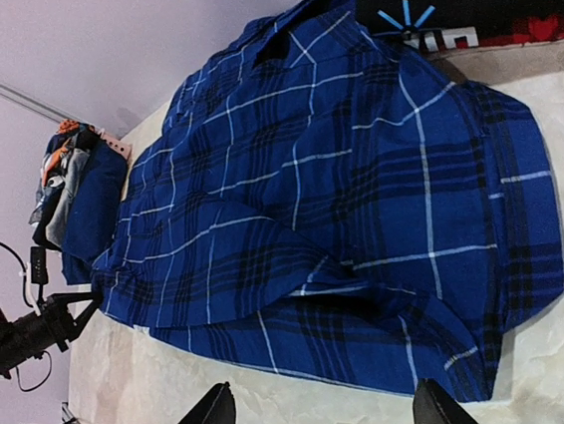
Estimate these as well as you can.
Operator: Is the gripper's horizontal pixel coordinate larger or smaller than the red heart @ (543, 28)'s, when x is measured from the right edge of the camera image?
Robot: larger
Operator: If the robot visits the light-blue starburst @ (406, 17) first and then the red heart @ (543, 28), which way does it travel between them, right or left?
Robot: right
